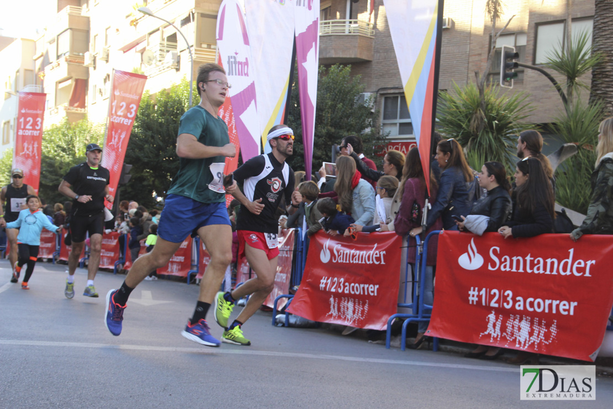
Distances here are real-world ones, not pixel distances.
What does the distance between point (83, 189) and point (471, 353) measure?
5.77m

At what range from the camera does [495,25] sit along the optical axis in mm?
24672

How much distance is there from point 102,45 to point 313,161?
97.5 ft

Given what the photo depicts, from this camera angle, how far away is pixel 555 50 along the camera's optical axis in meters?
15.8

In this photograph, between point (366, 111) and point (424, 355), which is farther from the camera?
point (366, 111)

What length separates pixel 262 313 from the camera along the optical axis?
34.3 ft

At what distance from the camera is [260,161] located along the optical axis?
6.48 meters

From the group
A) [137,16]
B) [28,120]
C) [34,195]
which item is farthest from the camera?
[137,16]

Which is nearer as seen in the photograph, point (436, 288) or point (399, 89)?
point (436, 288)

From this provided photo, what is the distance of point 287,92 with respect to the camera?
9.67 meters

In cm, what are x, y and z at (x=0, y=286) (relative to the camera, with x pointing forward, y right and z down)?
(1141, -486, 129)

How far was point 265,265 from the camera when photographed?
20.8 feet

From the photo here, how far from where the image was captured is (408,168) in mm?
7531

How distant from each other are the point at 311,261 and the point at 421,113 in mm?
2418

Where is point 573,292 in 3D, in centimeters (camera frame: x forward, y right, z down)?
(584, 217, 71)

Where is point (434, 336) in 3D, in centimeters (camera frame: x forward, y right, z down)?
(695, 124, 128)

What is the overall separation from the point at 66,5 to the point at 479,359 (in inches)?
2297

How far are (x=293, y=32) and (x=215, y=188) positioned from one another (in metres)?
4.86

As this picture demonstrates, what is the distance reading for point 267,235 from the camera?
6.39 meters

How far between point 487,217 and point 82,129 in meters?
38.3

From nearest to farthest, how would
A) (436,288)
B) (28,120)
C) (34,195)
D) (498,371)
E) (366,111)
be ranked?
(498,371)
(436,288)
(34,195)
(28,120)
(366,111)

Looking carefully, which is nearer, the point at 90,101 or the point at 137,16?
the point at 137,16

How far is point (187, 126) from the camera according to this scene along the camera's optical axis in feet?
17.7
